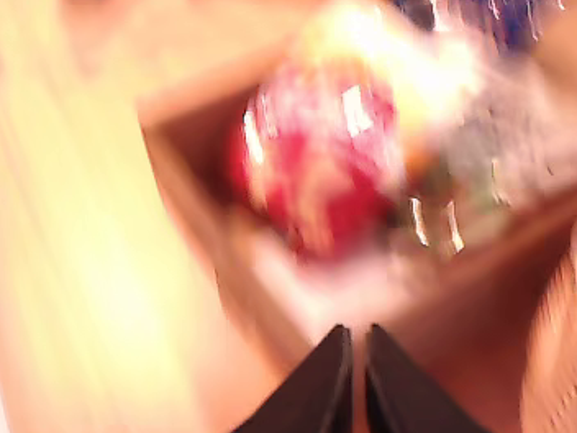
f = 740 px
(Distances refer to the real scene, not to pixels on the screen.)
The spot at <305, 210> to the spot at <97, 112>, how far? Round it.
9 inches

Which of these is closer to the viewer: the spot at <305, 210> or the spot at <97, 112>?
the spot at <305, 210>

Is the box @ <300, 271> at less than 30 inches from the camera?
yes

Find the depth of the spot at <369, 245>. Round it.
18 inches

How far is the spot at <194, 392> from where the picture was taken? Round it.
16 inches

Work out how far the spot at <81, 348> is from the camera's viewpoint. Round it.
17 inches

